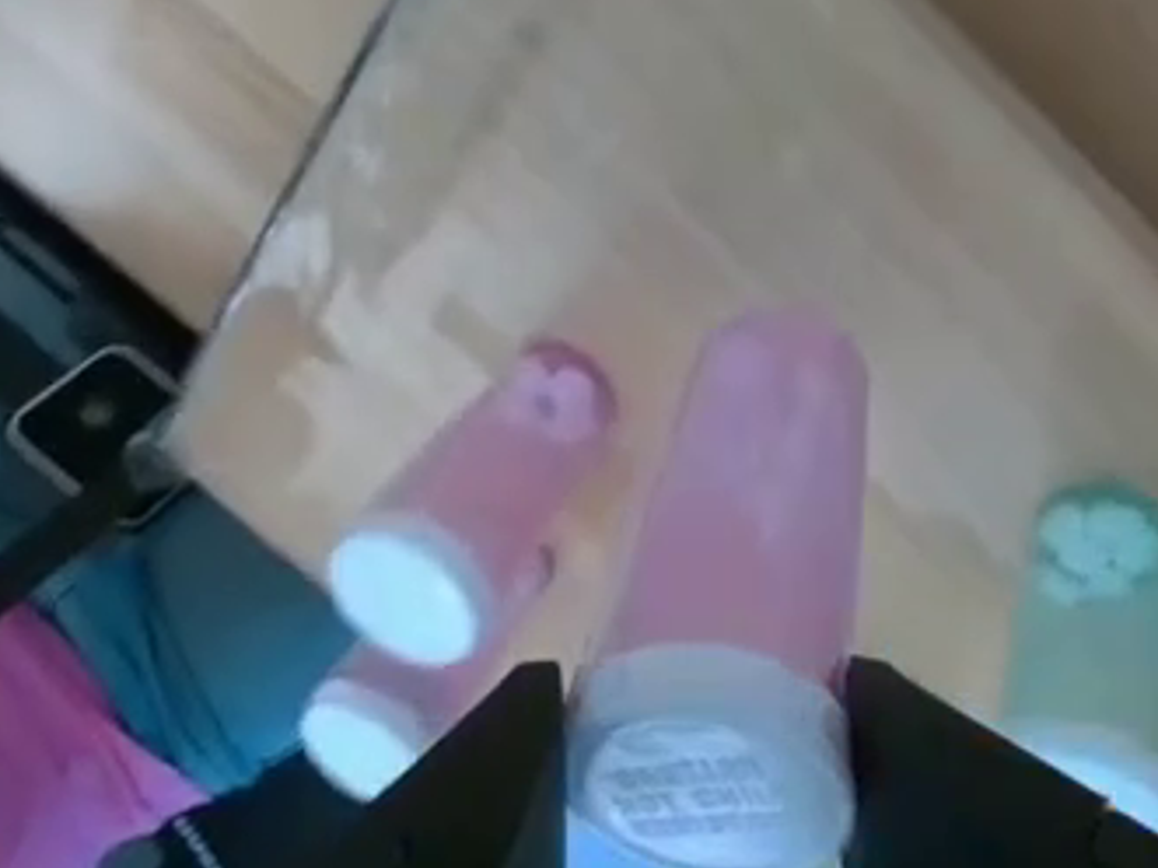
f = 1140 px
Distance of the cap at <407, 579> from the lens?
7.0 in.

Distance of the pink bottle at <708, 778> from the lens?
4.0 in.

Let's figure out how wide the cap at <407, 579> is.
1.1 in.

